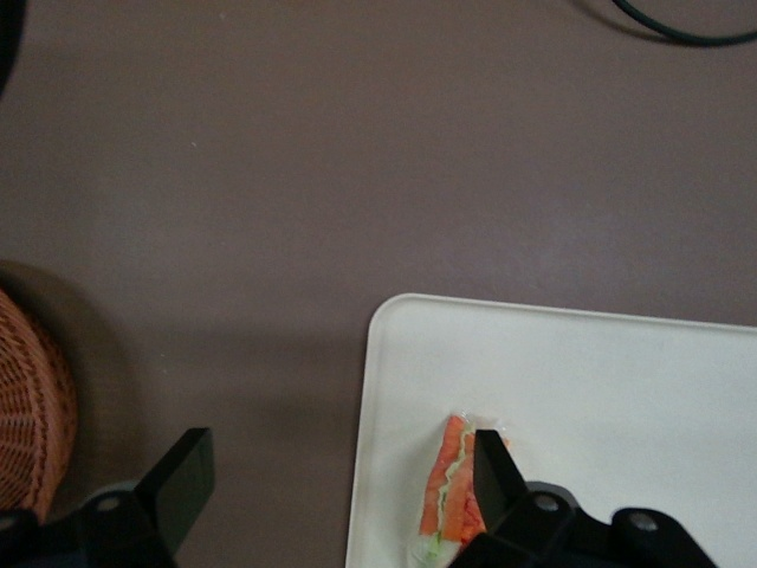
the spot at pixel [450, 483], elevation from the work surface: 64 mm.
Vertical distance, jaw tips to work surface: 216 mm.
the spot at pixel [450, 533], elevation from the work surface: 101 mm.
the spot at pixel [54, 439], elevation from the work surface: 60 mm.
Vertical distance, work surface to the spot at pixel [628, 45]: 0 mm.
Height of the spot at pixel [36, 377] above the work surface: 59 mm.
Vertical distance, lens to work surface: 378 mm.
